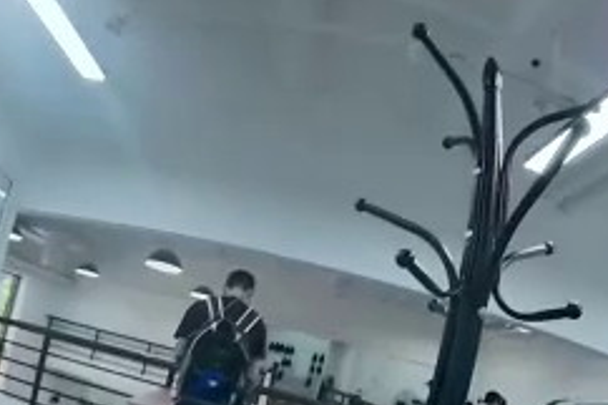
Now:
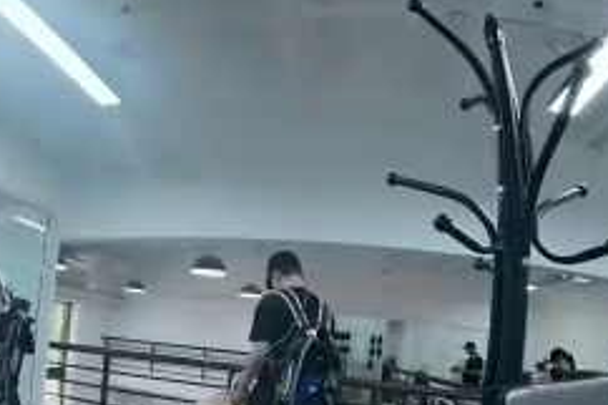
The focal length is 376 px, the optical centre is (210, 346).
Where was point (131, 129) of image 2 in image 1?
[111, 108]
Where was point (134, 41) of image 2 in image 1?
[131, 22]
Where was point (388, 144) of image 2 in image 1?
[361, 170]
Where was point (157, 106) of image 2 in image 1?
[141, 91]
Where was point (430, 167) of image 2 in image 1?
[400, 200]
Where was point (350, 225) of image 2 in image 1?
[311, 243]
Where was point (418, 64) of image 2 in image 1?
[405, 100]
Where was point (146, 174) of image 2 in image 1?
[118, 158]
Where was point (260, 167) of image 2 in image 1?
[232, 171]
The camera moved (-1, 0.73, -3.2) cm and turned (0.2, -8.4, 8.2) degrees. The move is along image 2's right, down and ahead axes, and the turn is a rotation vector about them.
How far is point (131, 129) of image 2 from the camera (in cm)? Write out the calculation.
In image 1: (111, 108)
Lens distortion: too large to triangulate
Depth by eye ≈ 358.5 cm
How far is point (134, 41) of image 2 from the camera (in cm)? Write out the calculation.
In image 1: (131, 22)
Lens distortion: too large to triangulate
Depth by eye ≈ 267.0 cm
